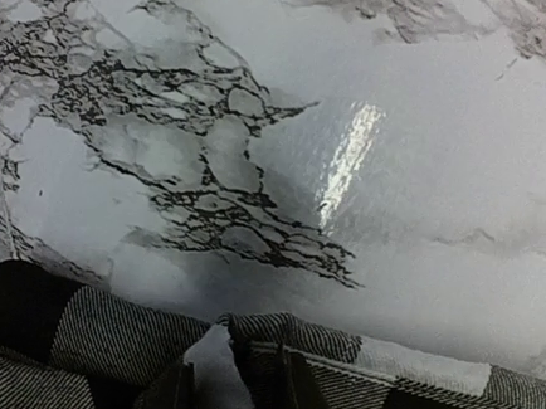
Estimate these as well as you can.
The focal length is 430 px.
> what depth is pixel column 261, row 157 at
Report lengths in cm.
13.6 cm.
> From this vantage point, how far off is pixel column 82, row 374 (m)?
0.099 m.
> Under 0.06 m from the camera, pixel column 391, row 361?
No.
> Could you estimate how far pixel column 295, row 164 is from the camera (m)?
0.135 m.
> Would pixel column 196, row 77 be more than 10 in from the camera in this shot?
No.
